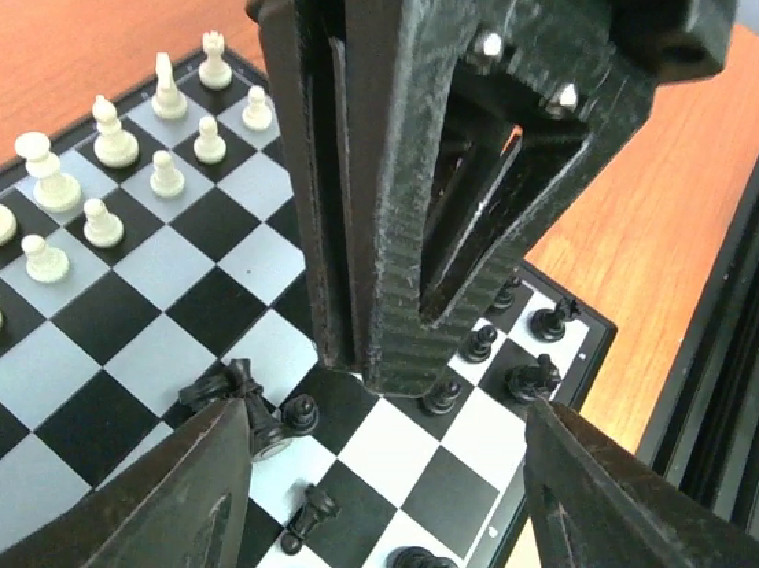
Q1. gripper to the board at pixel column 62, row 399: go left or go right?
A1. Left.

Q2. How far across, left or right, is the tiny black chess pawn at pixel column 317, row 509 from the jaws? [meters]
A2. Left by 0.027 m.

Q3. How much approach distance remains between the fingertips and the tiny black chess pawn at pixel column 317, row 509? [meters]
A3. 0.068 m.

Q4. Point the gripper at the tiny black chess pawn at pixel column 317, row 509: going by the camera picture, up or down?
A4. Down.

